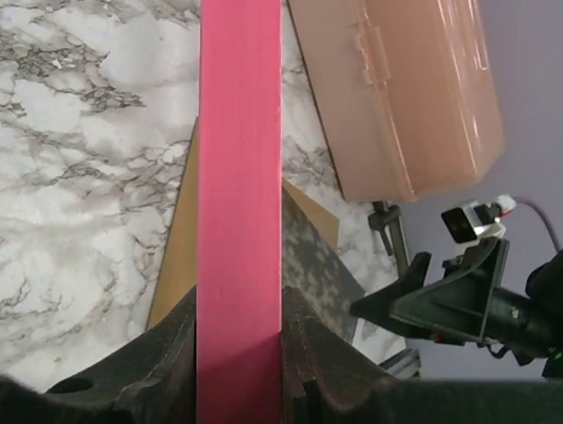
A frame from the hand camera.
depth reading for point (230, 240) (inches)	4.1
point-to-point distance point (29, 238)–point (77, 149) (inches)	3.5
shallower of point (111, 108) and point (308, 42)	point (111, 108)
